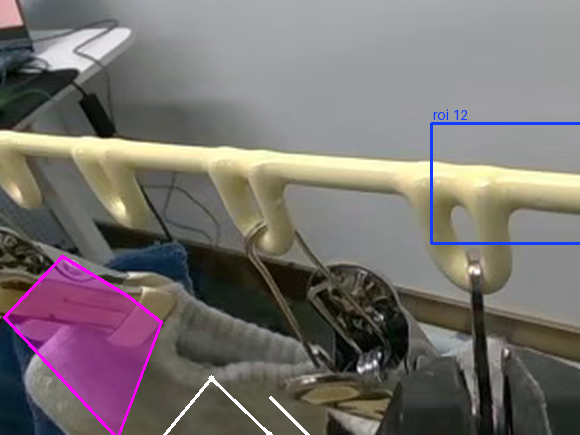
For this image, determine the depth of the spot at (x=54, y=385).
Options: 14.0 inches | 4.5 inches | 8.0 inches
8.0 inches
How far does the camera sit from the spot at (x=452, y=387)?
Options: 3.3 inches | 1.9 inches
3.3 inches
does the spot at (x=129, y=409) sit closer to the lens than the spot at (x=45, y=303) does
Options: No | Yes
No
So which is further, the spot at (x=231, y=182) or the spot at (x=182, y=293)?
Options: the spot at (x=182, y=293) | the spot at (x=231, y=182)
the spot at (x=182, y=293)
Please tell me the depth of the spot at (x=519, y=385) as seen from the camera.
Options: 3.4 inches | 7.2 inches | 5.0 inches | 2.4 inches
3.4 inches
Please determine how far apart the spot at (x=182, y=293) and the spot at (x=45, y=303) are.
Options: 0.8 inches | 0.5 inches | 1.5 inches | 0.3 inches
1.5 inches
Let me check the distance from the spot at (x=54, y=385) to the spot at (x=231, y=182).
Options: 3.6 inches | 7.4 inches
3.6 inches
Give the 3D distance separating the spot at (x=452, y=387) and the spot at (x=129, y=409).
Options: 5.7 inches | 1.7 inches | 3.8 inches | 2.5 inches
5.7 inches
